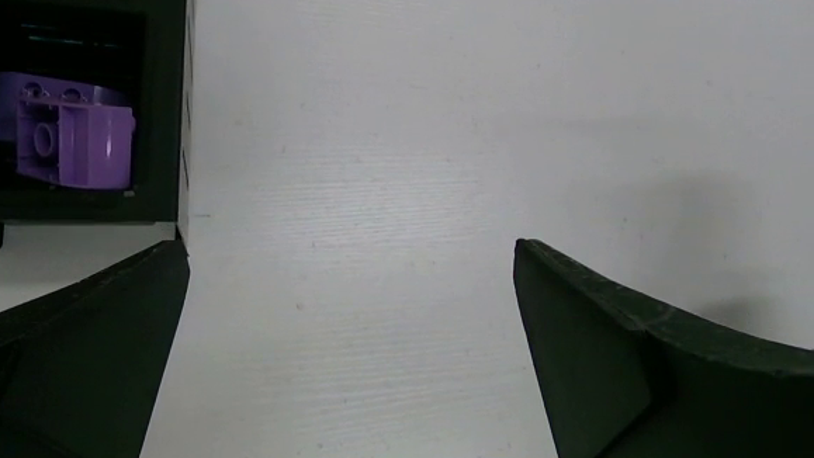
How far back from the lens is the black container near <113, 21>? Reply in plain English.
The depth of the black container near <113, 21> is 0.227 m.
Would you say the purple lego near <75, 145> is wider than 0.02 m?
yes
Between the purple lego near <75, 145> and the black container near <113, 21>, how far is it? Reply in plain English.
The Euclidean distance from the black container near <113, 21> to the purple lego near <75, 145> measures 0.058 m.
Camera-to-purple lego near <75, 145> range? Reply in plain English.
From where the picture was taken, the purple lego near <75, 145> is about 0.203 m away.
